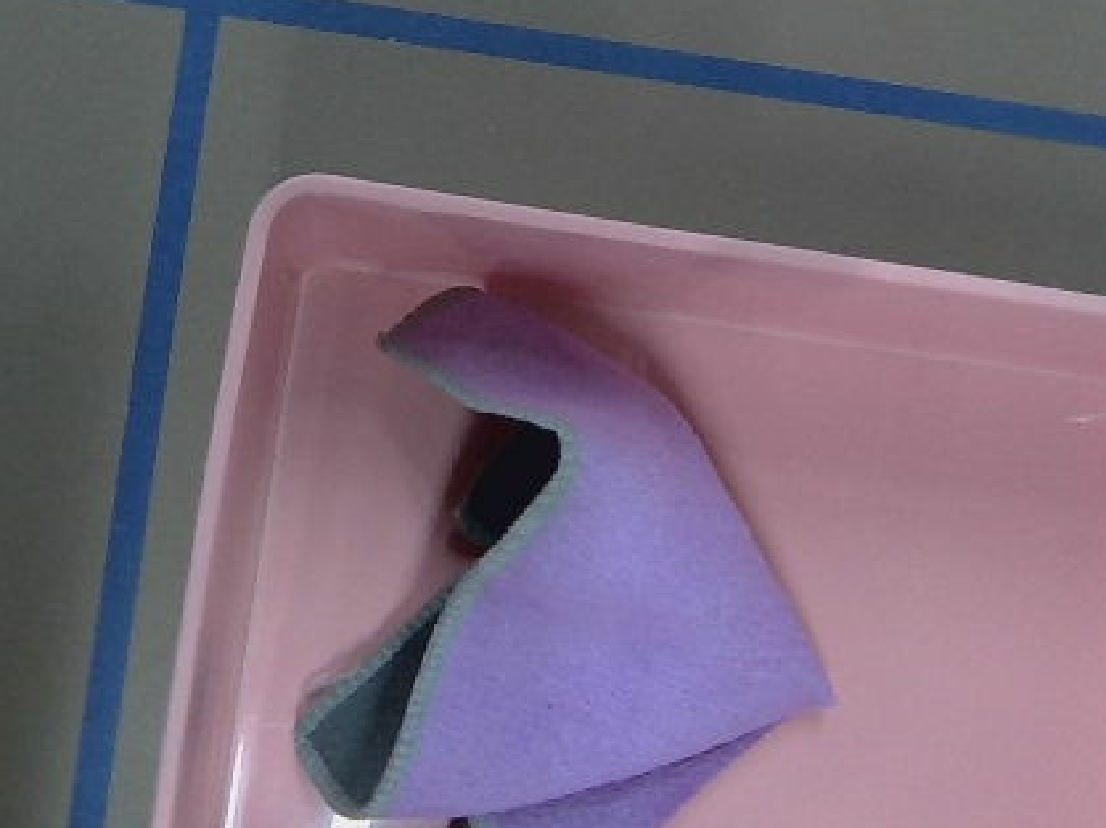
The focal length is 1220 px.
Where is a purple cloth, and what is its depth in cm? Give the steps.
Position in the image: (617, 649)
Endpoints: (306, 763), (700, 443)
Size in pixels = sqrt((700 - 306)^2 + (763 - 443)^2) = 508 px
Actual size: about 14.1 cm
Distance = focal length * actual size / size in pixels = 1220 * 14.1 / 508 = 33.9 cm
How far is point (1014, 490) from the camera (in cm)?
37.8
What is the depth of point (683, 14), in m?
0.380
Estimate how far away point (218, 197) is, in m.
0.364
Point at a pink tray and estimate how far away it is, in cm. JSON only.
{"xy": [998, 485], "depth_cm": 37.7}
